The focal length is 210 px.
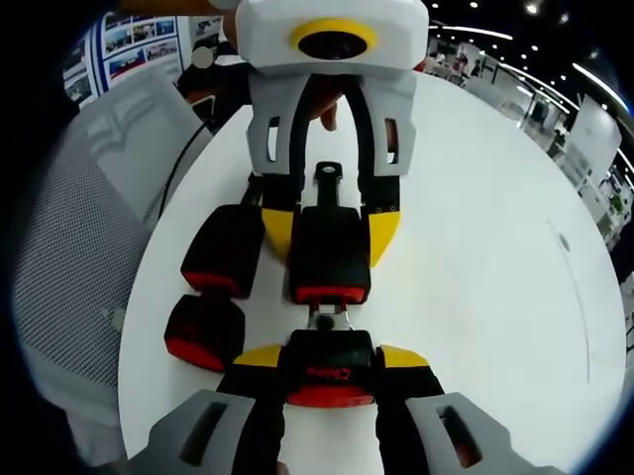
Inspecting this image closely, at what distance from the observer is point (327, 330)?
0.12 meters

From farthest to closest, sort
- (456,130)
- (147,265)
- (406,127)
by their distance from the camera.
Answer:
1. (456,130)
2. (147,265)
3. (406,127)

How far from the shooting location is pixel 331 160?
9.89 inches

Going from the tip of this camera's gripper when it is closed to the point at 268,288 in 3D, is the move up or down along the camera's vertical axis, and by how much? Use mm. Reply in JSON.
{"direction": "up", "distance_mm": 29}

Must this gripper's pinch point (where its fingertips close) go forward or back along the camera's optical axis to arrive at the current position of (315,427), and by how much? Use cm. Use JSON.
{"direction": "back", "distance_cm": 2.4}

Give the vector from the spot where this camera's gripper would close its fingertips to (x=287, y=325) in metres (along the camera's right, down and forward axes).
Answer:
(-0.030, -0.005, 0.017)

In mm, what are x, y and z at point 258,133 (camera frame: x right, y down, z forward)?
(-37, -65, 103)

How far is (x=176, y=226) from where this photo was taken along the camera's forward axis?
19.1 cm

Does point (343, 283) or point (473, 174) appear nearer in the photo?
point (343, 283)

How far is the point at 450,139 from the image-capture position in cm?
32.7

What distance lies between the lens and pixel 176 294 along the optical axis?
0.15 metres

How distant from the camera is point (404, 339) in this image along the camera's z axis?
0.448 ft

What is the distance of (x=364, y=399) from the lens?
0.09 metres

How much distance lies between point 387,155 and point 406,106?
0.03 m

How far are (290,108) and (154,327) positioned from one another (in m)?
0.20

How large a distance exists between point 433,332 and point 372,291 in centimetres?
6.1

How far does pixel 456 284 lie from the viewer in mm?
160

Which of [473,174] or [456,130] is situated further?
[456,130]

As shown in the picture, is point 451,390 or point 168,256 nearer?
point 451,390

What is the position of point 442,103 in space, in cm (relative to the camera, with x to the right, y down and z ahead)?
(39.0, -47.1, 49.1)

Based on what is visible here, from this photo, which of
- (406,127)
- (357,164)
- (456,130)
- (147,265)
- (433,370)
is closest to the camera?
(406,127)

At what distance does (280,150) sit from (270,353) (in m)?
0.11

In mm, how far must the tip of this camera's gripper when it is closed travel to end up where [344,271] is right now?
47

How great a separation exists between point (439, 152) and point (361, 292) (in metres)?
0.29

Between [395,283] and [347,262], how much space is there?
54 mm

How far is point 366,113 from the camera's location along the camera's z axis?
9.6cm

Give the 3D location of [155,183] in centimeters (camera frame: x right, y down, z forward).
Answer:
(-24.1, -9.0, 22.0)
